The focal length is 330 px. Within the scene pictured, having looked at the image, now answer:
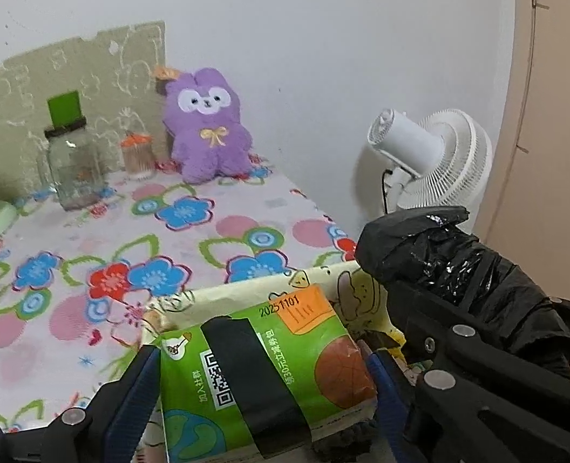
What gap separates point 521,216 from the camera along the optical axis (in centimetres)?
94.4

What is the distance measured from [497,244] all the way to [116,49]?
1.299m

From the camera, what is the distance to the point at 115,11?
44.4 centimetres

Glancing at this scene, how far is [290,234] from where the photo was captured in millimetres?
409

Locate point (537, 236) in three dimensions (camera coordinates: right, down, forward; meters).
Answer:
(0.855, -0.007, 0.887)

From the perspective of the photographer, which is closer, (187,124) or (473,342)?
(473,342)

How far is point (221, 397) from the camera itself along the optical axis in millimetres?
98

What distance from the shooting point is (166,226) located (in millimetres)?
418

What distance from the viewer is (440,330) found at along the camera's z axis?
0.091m

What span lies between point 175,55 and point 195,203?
1.016 ft

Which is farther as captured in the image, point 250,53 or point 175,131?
point 250,53

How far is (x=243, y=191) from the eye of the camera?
0.506 meters

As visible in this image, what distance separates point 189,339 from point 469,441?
0.323ft

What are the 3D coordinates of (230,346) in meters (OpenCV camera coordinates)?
(-0.019, 0.041, 0.112)

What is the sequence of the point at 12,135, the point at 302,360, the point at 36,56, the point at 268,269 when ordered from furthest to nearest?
the point at 12,135 → the point at 36,56 → the point at 268,269 → the point at 302,360

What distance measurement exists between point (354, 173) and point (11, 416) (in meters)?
0.857

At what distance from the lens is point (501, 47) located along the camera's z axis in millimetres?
824
